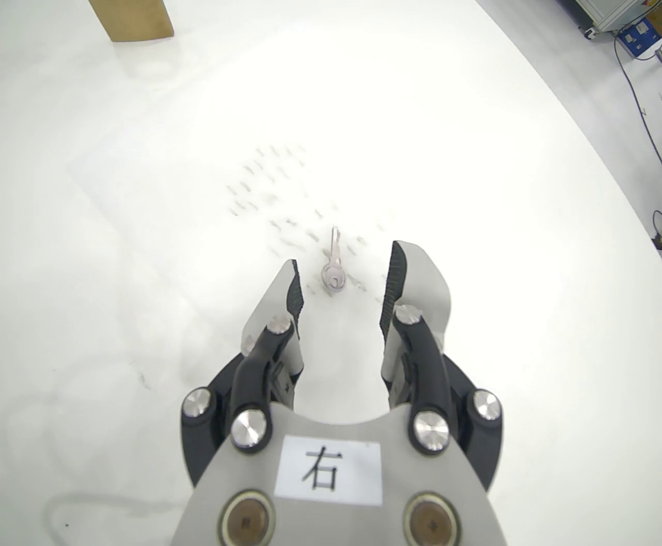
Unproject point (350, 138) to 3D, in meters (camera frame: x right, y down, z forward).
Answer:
(0.010, -0.085, 0.178)

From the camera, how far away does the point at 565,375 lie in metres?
0.175

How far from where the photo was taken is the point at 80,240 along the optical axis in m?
0.133

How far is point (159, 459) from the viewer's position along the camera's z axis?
0.394ft

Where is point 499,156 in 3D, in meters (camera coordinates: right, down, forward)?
(0.137, -0.084, 0.205)

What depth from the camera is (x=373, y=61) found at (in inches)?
7.81

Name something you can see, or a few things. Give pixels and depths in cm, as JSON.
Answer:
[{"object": "key", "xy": [334, 269], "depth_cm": 15.6}]

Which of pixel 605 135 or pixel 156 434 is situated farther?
pixel 605 135

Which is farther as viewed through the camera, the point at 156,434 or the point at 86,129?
the point at 86,129

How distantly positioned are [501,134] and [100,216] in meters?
0.306

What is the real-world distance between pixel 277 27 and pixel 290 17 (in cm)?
1.7

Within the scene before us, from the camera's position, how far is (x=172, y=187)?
147 mm

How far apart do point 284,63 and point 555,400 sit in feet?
1.059

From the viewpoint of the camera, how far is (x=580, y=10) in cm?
191.6

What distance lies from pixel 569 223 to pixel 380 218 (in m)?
0.177

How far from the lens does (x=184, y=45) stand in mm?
169

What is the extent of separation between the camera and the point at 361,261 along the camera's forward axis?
0.525ft

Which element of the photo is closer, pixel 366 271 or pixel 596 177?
pixel 366 271
